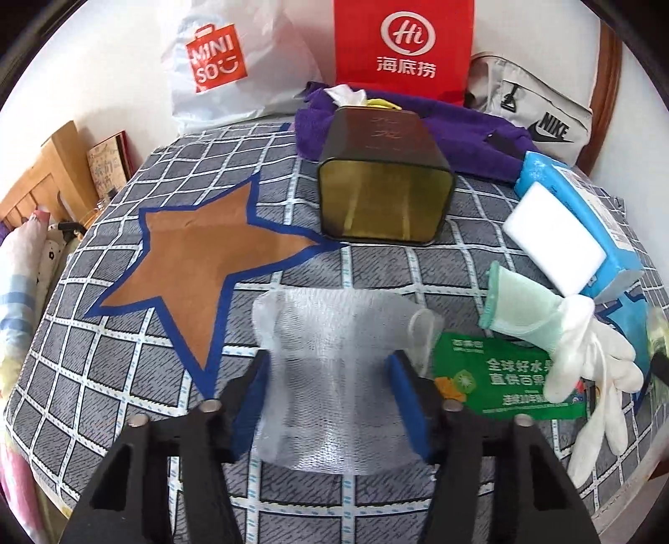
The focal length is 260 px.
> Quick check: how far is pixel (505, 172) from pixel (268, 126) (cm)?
My estimate is 31.1 cm.
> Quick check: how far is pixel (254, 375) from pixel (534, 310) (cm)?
My estimate is 15.7 cm.
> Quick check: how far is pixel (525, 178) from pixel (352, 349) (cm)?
My estimate is 25.7 cm.
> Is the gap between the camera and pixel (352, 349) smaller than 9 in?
yes
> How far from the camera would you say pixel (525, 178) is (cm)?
Roughly 19.7 cm from the viewpoint.
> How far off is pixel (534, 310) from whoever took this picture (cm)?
Looks like 11.9 cm.
